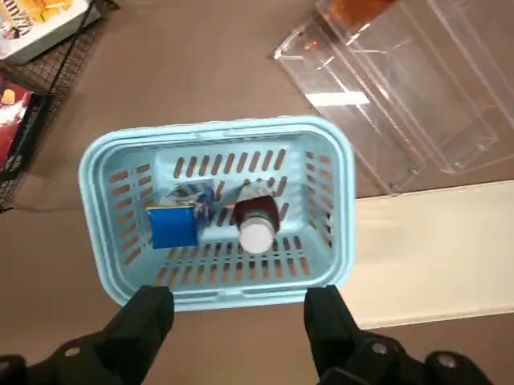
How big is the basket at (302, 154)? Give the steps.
Actual size ≈ 32.0 cm
Opposite edges: (88, 225), (353, 204)
Size in pixels = √((353 − 88)² + (225 − 204)²) = 266 px
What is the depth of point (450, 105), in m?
0.521
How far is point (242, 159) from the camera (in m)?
0.535
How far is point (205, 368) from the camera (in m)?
0.632
